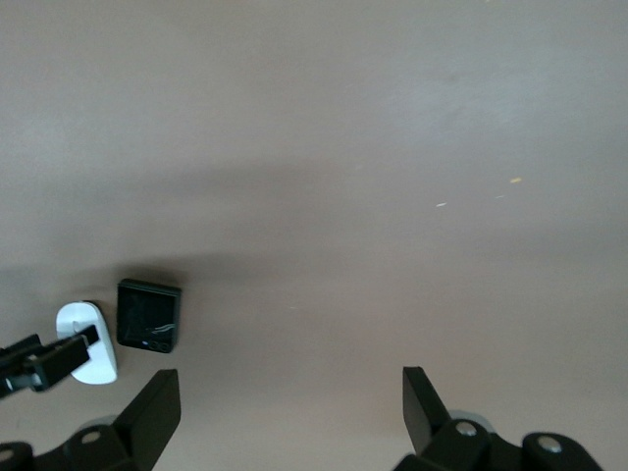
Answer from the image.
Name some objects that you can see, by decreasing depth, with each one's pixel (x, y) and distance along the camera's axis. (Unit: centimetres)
1. white computer mouse: [74, 317], 45.0 cm
2. black square box: [147, 314], 44.4 cm

